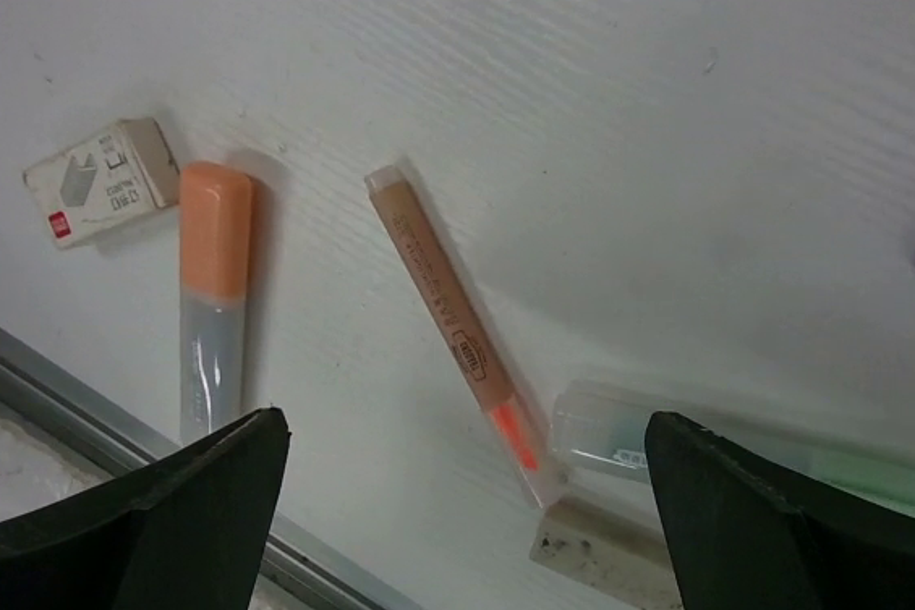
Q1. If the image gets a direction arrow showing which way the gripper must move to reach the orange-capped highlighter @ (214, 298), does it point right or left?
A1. Left

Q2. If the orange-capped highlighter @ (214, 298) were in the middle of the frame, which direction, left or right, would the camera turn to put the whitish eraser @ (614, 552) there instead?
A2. Right

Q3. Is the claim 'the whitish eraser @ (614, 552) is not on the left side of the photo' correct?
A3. Yes

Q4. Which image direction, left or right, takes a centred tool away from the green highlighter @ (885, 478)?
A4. Left

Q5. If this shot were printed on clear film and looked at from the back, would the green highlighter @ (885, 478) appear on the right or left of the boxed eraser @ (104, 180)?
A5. Left

